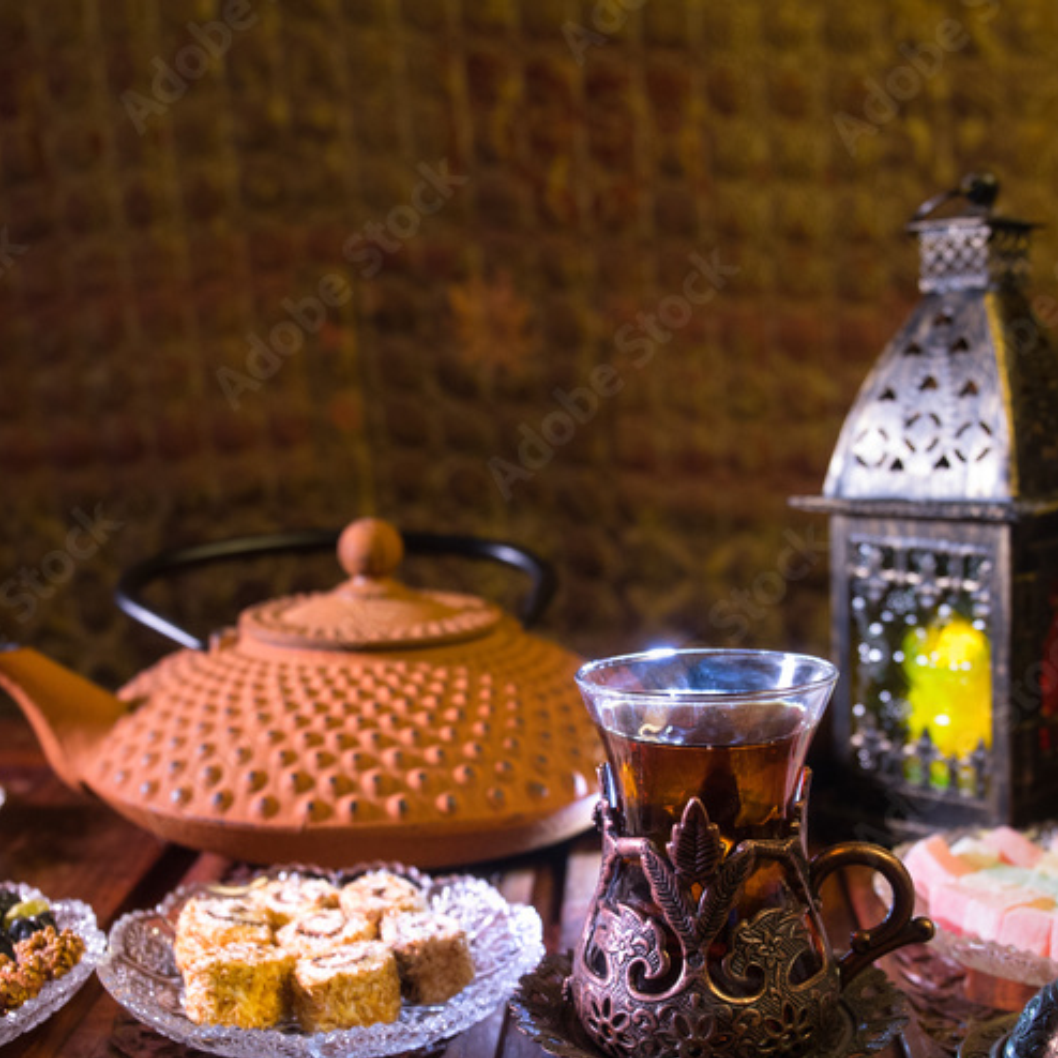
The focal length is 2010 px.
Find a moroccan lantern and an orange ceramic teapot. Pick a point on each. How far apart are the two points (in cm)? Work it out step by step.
Moroccan lantern: at (973, 553), depth ≈ 66.5 cm
Orange ceramic teapot: at (335, 722), depth ≈ 68.8 cm
Difference in the image plane ≈ 22.0 cm
Depth difference = 68.8 − 66.5 = 2.3 cm
Total distance = √(difference in the image plane² + depth difference²) = √(22.0² + 2.3²) = 22.1 cm
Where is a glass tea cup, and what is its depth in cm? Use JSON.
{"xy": [716, 868], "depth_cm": 53.0}
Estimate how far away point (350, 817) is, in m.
0.662
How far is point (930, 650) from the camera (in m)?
0.688
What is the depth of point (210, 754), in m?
0.685
